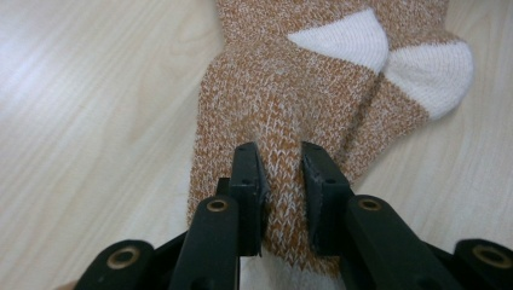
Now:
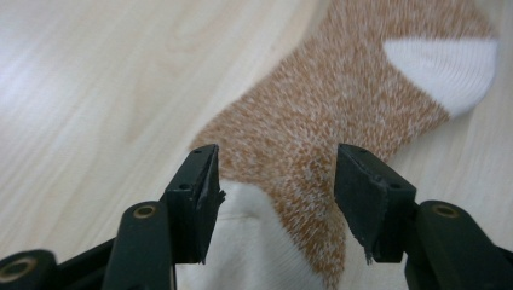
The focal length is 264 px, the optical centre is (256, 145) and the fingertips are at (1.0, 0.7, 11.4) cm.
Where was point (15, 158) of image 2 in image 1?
[24, 154]
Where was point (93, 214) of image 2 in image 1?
[96, 210]
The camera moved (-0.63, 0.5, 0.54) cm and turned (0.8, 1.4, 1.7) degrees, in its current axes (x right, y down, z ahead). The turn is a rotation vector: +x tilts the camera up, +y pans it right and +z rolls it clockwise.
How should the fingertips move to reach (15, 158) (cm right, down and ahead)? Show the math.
Match in image 1: (24, 154)
Lens distortion: small
Without the rotation = (24, 154) rotated by (-0.8, -1.4, -1.7) degrees = (13, 165)
Disparity in y = 165 − 158 = 7 px, too small to triangulate
Depth by eye ≈ 17.4 cm
Right of the camera ≈ -16.1 cm
Down from the camera ≈ 0.9 cm
Offset = (right, down, depth) − fingertips = (-16.1, 0.9, 17.4) − (1.0, 0.7, 11.4) = (-17.1, 0.2, 6.0) cm
Is that point where the fingertips would close? no
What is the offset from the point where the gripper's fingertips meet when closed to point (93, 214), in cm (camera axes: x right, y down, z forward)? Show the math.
Match in image 1: (96, 210)
Lens distortion: small
Without the rotation = (96, 210) rotated by (-0.8, -1.4, -1.7) degrees = (89, 220)
Disparity in y = 220 − 214 = 6 px, too small to triangulate
Depth by eye ≈ 15.9 cm
Right of the camera = (x − centre x) × depth / focal length = (93 − 256) × 15.9 / 264 = -9.8 cm
Down from the camera = (y − centre y) × depth / focal length = (214 − 145) × 15.9 / 264 = 4.2 cm
Offset = (right, down, depth) − fingertips = (-9.8, 4.2, 15.9) − (1.0, 0.7, 11.4) = (-10.8, 3.5, 4.5) cm
Is that point where the fingertips would close? no
